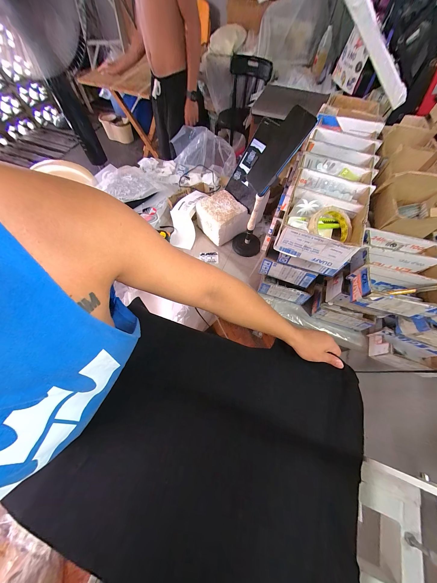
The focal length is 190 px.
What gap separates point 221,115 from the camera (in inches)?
82.34

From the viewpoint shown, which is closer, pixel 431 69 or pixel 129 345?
pixel 129 345

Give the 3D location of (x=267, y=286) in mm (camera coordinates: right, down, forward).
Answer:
(156, -15, 612)

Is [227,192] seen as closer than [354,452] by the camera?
No

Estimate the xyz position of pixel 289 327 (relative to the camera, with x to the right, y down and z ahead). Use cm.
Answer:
(15.4, 7.8, 41.7)

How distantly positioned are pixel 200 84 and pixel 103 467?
298.9 centimetres

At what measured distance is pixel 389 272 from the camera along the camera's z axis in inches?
16.74

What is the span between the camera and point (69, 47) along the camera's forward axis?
0.631 metres

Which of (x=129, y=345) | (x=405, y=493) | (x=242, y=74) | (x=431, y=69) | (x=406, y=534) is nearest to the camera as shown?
(x=129, y=345)

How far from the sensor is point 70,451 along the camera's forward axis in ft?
1.203

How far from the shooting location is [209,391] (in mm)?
442

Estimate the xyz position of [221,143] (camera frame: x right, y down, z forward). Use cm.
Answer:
(2.0, -86.7, 112.4)

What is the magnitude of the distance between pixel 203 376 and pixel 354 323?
1.508 feet

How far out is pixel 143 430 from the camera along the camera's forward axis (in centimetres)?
40.8

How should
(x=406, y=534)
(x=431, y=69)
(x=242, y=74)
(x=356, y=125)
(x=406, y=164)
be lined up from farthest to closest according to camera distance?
(x=242, y=74) > (x=431, y=69) > (x=356, y=125) > (x=406, y=164) > (x=406, y=534)

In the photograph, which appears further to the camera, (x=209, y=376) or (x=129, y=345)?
(x=209, y=376)

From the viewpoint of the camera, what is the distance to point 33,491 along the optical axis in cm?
33.8

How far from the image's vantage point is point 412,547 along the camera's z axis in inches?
15.09

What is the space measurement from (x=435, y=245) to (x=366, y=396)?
23.69 inches

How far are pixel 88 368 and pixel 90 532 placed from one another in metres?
0.314

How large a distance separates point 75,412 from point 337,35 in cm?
280.4

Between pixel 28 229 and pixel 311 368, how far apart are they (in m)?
0.518

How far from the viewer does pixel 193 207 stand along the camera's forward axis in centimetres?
70.6
